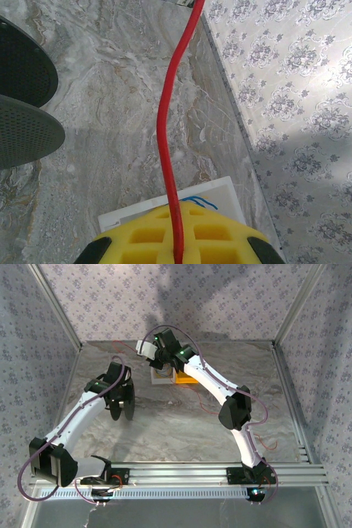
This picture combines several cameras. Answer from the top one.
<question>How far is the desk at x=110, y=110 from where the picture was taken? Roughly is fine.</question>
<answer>About 35 cm.</answer>
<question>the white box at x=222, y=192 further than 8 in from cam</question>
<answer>Yes</answer>
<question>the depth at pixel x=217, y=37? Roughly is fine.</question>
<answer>53 cm from the camera.</answer>
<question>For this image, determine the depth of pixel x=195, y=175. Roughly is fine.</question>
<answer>The depth is 38 cm.</answer>
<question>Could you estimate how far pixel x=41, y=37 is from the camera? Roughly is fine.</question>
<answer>That's 34 cm.</answer>
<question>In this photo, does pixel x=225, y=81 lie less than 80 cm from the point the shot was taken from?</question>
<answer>Yes</answer>
